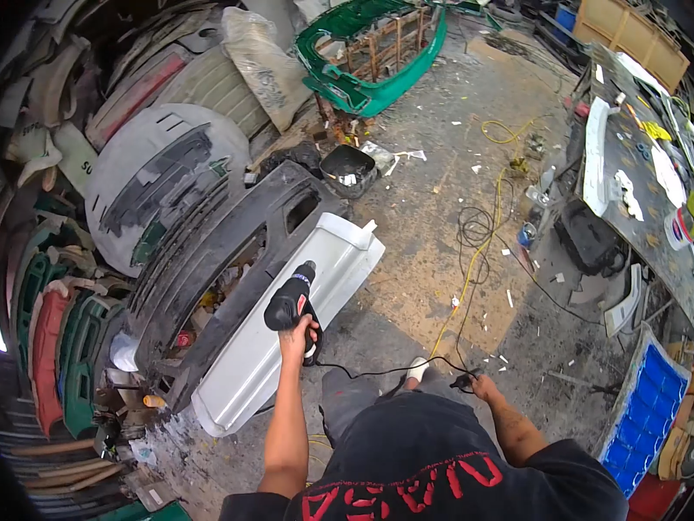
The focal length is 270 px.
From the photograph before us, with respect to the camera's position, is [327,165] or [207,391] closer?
[207,391]

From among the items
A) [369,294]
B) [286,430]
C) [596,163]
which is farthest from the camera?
[369,294]

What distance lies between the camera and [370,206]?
1700 mm

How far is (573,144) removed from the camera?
1.535 metres

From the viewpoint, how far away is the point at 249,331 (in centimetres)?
93.7

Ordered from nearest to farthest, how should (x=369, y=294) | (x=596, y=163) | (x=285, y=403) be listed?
(x=285, y=403) → (x=596, y=163) → (x=369, y=294)

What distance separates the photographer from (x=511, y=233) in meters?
1.485

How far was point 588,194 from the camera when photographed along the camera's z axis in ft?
2.051

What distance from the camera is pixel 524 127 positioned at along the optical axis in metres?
1.752

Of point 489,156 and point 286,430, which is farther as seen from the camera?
point 489,156

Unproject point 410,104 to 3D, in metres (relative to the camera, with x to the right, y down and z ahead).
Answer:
(0.529, -1.339, 1.954)

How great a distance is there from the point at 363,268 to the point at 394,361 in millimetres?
738

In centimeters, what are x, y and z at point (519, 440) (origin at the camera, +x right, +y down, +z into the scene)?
(30.1, 32.4, 31.9)

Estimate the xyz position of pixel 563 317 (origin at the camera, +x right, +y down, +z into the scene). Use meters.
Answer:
(1.358, 0.367, 1.245)

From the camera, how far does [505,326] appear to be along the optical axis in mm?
1330

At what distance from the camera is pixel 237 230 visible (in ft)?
4.093

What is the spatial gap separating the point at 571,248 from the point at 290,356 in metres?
1.829

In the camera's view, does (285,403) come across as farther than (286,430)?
Yes

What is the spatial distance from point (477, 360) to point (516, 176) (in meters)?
1.332

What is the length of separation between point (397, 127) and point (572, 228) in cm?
153.1

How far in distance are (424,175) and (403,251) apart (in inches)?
22.98

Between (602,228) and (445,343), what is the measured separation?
1.436 metres

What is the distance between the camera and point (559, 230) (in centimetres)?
135.1
